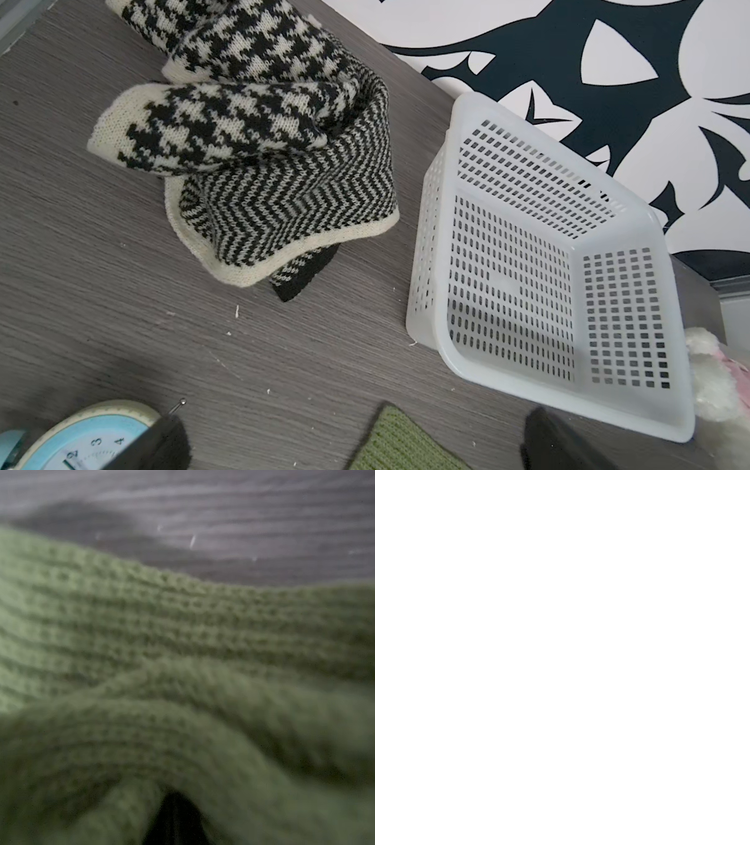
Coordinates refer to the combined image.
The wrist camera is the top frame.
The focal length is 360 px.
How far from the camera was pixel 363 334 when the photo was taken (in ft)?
1.174

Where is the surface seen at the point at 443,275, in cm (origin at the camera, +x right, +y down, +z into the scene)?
(5.4, 3.0, 29.6)

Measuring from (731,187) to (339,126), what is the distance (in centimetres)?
67.6

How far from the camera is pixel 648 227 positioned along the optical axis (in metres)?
0.507

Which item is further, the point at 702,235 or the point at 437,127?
the point at 702,235

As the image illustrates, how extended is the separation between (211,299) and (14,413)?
0.136m

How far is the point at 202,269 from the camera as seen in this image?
300 millimetres

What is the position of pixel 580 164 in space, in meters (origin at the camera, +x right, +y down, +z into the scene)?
(0.242, -0.079, 0.452)

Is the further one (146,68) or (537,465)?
(146,68)

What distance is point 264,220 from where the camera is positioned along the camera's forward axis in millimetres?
257

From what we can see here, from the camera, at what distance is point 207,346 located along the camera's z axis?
0.932 ft

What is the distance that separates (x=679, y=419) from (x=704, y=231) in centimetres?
44.7

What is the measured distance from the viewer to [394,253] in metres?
0.407

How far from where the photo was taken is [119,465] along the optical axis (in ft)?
0.238

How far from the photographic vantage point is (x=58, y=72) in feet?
0.940

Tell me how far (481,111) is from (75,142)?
0.372m

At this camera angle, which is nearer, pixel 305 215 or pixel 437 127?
pixel 305 215

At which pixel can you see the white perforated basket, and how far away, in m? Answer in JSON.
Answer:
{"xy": [434, 256], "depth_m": 0.302}
